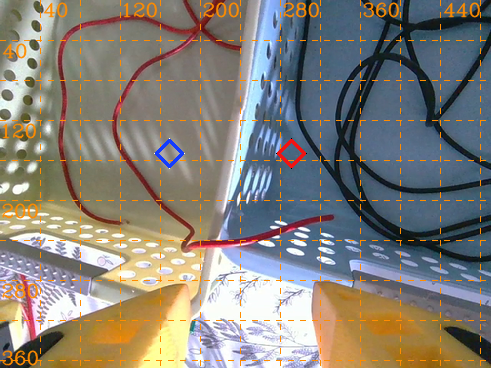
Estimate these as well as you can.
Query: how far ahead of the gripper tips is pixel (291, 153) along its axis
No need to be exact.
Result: 0.13 metres
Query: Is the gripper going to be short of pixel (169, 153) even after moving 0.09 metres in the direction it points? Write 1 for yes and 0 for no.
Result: 1
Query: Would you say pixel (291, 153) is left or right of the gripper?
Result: right
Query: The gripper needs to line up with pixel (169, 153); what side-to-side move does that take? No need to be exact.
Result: left 0.06 metres
